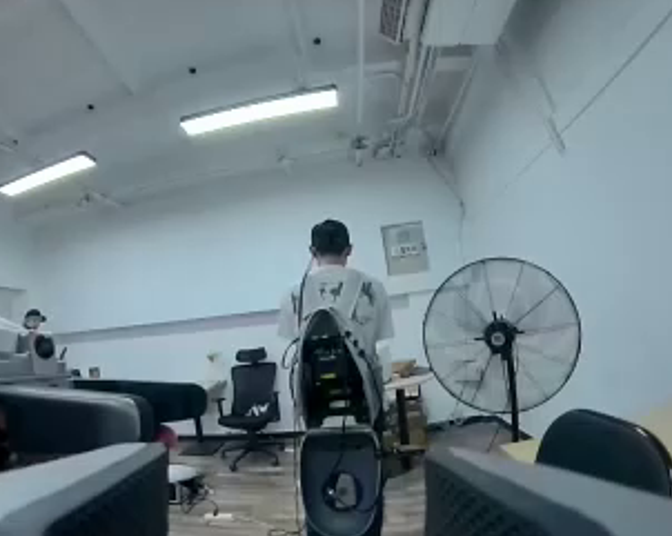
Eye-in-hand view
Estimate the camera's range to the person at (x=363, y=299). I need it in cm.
Its depth is about 135.3 cm.

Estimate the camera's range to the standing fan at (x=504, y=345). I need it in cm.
Its depth is about 161.6 cm.

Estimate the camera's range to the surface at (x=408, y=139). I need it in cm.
Its depth is about 381.7 cm.

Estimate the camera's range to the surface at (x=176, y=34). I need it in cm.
Its depth is about 222.1 cm.

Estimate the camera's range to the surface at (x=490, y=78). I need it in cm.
Its depth is about 263.0 cm.

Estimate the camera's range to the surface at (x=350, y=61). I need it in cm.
Its depth is about 286.3 cm.

